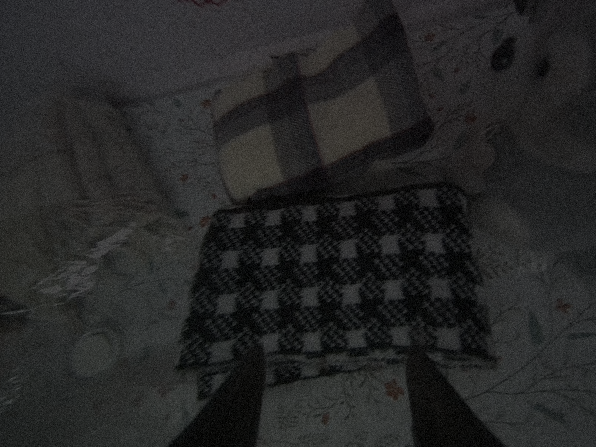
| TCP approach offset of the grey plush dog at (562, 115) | 3.6 inches |
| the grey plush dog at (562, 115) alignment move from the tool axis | right by 5.1 inches, up by 2.9 inches |
